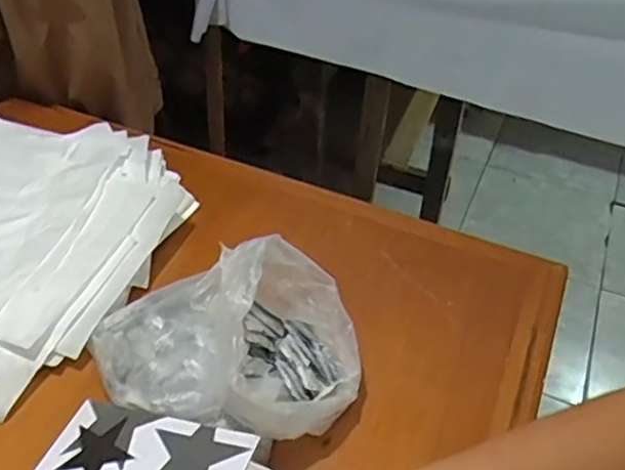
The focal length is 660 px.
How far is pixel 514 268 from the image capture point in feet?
2.33

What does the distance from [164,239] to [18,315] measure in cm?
17.7

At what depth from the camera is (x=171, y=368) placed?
0.52 metres

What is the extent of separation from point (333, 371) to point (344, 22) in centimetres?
67.3

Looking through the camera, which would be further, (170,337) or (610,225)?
(610,225)

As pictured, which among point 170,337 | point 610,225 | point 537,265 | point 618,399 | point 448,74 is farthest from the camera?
point 610,225

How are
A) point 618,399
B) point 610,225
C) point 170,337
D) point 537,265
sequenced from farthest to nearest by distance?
1. point 610,225
2. point 537,265
3. point 170,337
4. point 618,399

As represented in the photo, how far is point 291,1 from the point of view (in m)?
1.08

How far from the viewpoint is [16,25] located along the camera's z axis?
81.3 cm

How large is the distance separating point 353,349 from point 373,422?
0.08 metres

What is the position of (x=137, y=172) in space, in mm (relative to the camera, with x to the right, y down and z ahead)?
(-200, -72, 754)

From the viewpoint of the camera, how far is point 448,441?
61.4 cm

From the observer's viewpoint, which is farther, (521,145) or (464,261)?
(521,145)

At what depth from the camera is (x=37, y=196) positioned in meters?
0.72

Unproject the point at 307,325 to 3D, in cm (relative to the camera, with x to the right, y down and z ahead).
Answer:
(-0.4, 8.2, 59.9)

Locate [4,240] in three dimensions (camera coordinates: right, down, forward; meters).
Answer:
(-0.316, 0.005, 0.675)

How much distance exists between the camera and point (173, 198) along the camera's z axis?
732 mm

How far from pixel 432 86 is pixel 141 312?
27.40 inches

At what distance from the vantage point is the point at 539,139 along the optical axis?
6.621 feet

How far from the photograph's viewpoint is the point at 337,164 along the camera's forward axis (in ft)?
5.41

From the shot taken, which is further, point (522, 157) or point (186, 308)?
point (522, 157)

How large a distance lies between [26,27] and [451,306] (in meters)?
0.62

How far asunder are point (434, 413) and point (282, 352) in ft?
0.53
